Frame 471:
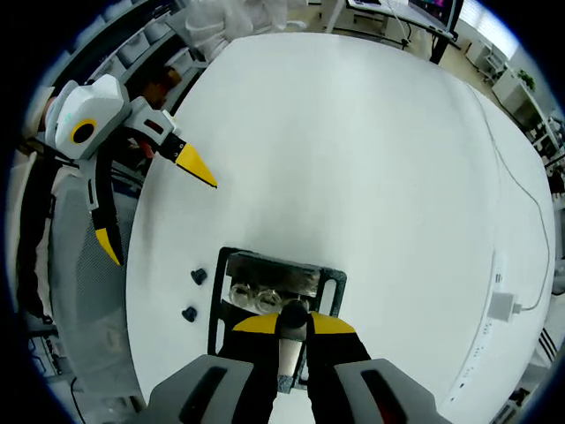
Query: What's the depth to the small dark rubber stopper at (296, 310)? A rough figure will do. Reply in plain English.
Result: It's 0.12 metres away.
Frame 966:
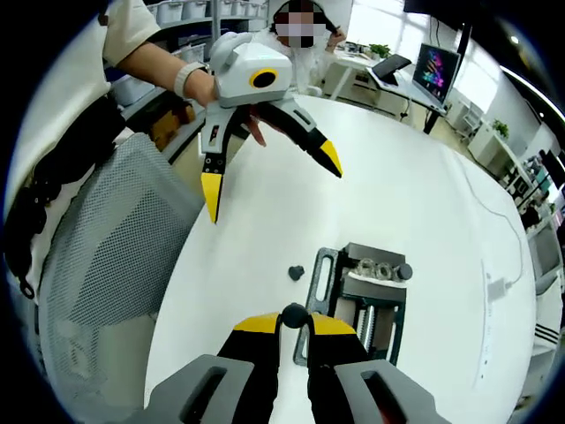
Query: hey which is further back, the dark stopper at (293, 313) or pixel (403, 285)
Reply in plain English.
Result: pixel (403, 285)
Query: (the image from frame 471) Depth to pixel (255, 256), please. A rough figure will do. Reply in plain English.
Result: I'd estimate 0.16 metres.
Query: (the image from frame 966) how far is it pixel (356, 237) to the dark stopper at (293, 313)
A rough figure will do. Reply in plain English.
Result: My estimate is 0.17 metres.
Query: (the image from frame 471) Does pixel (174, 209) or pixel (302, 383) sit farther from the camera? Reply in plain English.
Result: Pixel (174, 209), it's more distant.
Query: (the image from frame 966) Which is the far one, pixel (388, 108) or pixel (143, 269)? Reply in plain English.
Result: The more distant is pixel (388, 108).
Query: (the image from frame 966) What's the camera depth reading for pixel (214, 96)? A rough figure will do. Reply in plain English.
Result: Close to 0.17 metres.
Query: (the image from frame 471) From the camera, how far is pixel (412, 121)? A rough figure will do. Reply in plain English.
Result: Estimated at 0.20 metres.
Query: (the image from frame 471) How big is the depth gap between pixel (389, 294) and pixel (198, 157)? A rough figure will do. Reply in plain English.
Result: That's about 0.03 metres.
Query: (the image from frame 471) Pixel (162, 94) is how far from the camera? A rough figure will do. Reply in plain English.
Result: Somewhere near 1.03 metres.
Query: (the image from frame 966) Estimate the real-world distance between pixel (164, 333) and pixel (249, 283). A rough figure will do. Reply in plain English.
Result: Straight line: 0.14 metres.
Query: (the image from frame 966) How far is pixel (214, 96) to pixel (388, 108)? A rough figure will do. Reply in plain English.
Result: It's about 3.00 metres.
